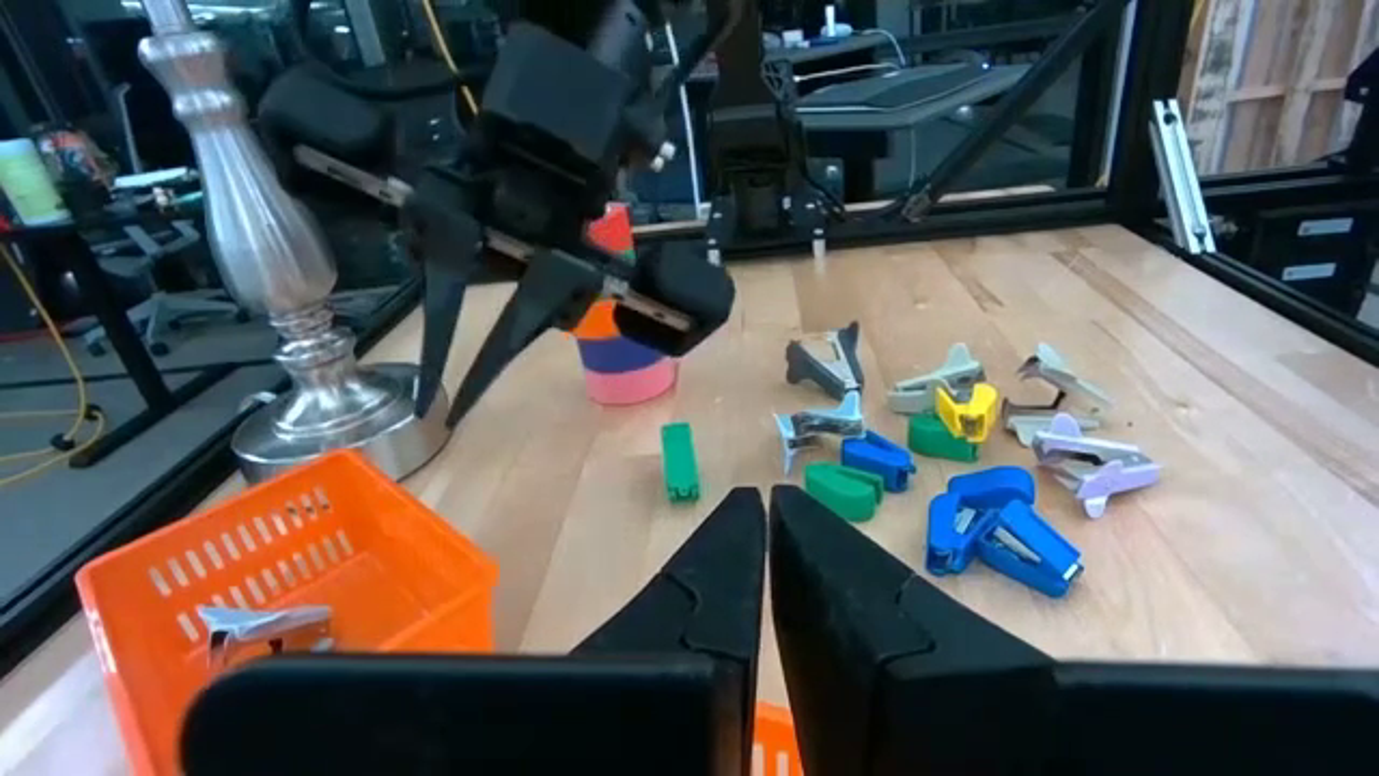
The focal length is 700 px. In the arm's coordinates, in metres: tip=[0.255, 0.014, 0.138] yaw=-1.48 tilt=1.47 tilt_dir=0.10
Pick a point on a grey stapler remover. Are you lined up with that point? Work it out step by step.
Grey stapler remover: at (257, 626)
Going straight down, the gripper lands: below the picture
Gap right in the picture: about -0.205 m
Gap up in the picture: about 0.125 m
Picture right, in the arm's axes = (cos(yaw), sin(yaw)) = (cos(-1.48), sin(-1.48)) = (0.091, -0.996)
Picture up, in the arm's axes = (-sin(yaw), cos(yaw)) = (0.996, 0.091)
Move = gap right * picture right + gap up * picture up = -0.205 * (0.091, -0.996) + 0.125 * (0.996, 0.091) = (0.106, 0.216) m
Target = tip + move = (0.255, 0.014) + (0.106, 0.216) = (0.361, 0.230) m
Length of the move = sqrt(0.106^2 + 0.216^2) = 0.241 m
Lined up (within 0.02 m)? 0.241 >= 0.02, so no
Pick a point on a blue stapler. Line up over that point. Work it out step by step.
Blue stapler: at (1003, 537)
Going straight down, the gripper lands: below the picture
Gap right in the picture: about 0.106 m
Gap up in the picture: about 0.148 m
Picture right, in the arm's axes = (cos(yaw), sin(yaw)) = (cos(-1.48), sin(-1.48)) = (0.091, -0.996)
Picture up, in the arm's axes = (-sin(yaw), cos(yaw)) = (0.996, 0.091)
Move = gap right * picture right + gap up * picture up = 0.106 * (0.091, -0.996) + 0.148 * (0.996, 0.091) = (0.157, -0.092) m
Target = tip + move = (0.255, 0.014) + (0.157, -0.092) = (0.412, -0.078) m
Length of the move = sqrt(0.157^2 + (-0.092)^2) = 0.182 m
Already lined up (within 0.02 m)? 0.182 >= 0.02, so no
